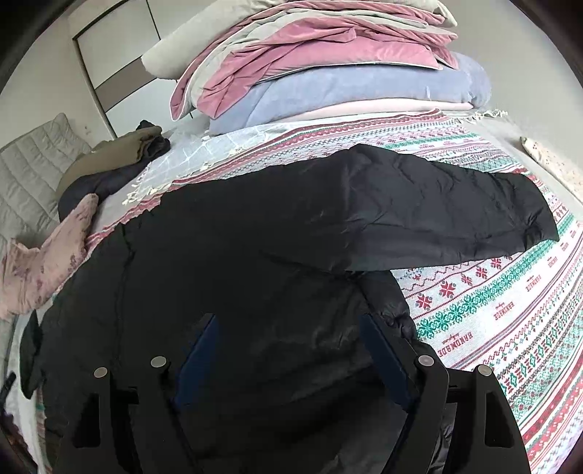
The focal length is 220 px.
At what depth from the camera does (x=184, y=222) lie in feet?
0.987

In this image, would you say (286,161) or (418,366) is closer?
(418,366)

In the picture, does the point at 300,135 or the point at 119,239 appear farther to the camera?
the point at 300,135

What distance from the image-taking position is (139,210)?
43.6 centimetres

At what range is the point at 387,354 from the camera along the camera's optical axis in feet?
0.264

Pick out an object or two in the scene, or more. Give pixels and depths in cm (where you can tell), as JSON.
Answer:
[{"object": "black padded jacket", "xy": [226, 270], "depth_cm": 22.0}, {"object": "patterned woven bedspread", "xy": [510, 310]}]

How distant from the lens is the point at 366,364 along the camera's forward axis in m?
0.138

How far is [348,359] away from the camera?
5.66 inches

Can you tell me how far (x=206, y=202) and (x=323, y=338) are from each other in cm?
26.1

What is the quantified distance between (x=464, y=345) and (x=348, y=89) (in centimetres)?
57.8

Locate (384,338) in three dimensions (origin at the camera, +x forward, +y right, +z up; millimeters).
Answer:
(87, 40, -38)

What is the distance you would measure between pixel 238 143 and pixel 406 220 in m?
0.435

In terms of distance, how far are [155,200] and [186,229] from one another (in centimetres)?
24.2

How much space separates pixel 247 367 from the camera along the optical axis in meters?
0.155

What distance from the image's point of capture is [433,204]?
9.03 inches

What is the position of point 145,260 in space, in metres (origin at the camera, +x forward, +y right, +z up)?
(0.268, -0.206, -0.013)

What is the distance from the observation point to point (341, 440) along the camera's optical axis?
0.106 metres

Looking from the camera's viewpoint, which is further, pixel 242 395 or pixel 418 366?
pixel 242 395
